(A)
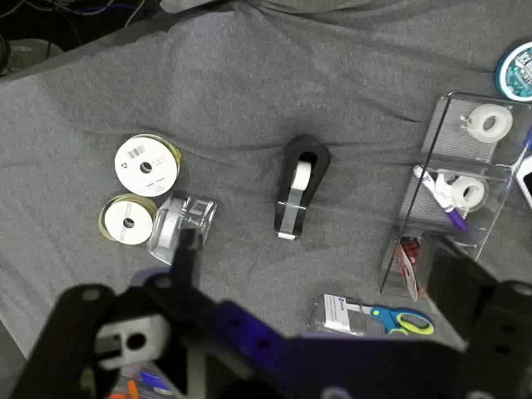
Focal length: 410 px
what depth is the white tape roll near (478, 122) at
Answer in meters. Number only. 0.638
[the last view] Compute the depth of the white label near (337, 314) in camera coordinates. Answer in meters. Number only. 0.709
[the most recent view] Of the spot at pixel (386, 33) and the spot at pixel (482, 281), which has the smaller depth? spot at pixel (482, 281)
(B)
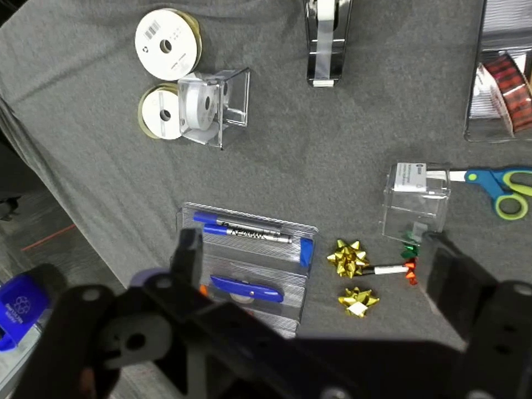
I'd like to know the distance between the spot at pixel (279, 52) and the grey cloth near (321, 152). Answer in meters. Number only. 0.168
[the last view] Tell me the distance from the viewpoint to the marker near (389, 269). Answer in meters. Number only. 0.714
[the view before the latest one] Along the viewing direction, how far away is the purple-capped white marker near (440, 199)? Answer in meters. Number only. 0.677
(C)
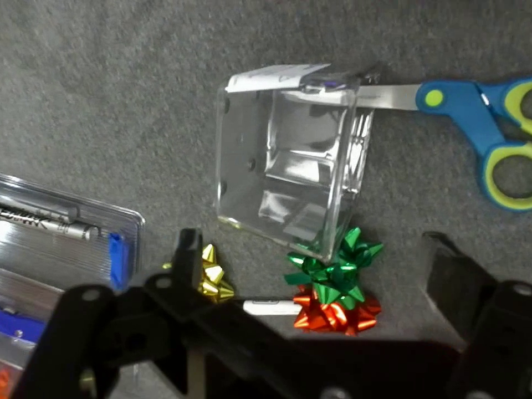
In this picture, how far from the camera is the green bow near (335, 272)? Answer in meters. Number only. 0.294
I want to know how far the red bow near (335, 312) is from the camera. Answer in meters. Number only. 0.314
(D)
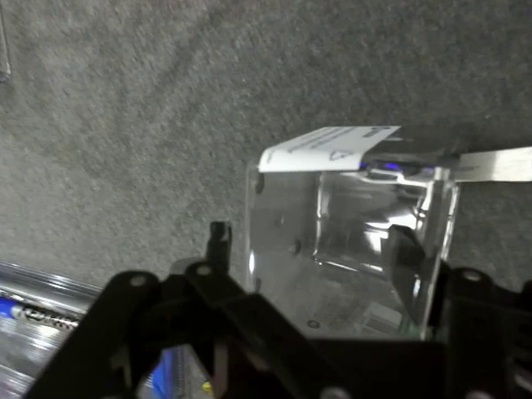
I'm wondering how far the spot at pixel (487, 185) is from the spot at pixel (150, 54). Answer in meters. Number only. 0.204
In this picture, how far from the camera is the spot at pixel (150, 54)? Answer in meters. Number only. 0.250
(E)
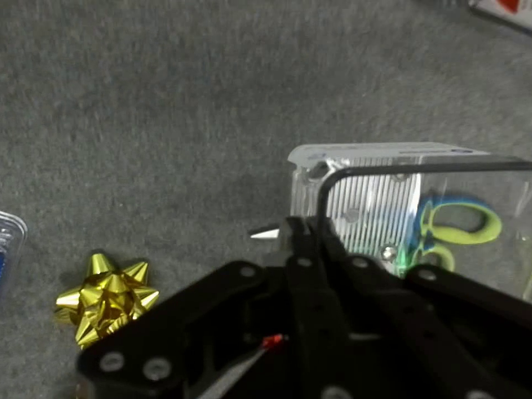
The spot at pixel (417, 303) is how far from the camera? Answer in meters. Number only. 0.102
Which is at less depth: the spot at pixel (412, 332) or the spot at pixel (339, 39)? spot at pixel (412, 332)
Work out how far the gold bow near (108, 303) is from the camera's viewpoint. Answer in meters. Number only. 0.260
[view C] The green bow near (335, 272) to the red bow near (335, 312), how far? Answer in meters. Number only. 0.040
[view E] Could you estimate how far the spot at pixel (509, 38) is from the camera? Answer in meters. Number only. 0.285
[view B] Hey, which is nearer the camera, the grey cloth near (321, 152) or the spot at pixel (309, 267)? grey cloth near (321, 152)
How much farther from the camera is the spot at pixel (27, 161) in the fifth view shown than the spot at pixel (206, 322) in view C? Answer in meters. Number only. 0.141
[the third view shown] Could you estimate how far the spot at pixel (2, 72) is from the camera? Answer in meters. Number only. 0.343
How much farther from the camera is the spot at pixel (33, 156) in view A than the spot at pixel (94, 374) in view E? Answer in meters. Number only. 0.583
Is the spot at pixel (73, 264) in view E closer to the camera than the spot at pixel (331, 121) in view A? Yes.
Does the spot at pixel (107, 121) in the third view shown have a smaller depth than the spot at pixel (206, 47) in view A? Yes.
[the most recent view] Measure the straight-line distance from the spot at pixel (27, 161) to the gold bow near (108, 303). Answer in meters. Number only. 0.102
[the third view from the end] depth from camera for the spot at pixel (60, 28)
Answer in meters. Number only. 0.314
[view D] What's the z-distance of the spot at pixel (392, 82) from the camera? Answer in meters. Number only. 0.212
